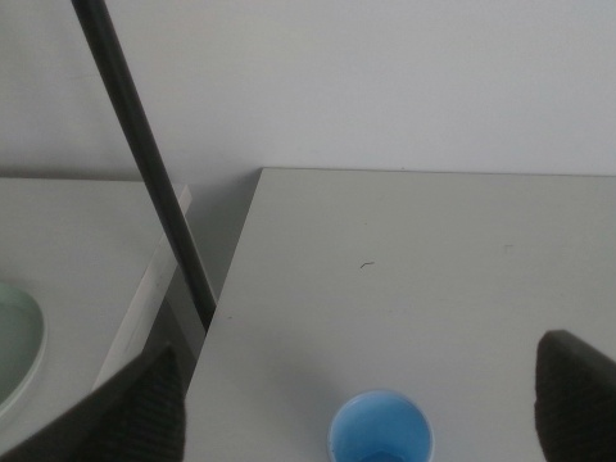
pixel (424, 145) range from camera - 26.2in
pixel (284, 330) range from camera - 21.8in
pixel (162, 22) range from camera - 24.3in
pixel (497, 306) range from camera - 21.2in
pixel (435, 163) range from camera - 26.8in
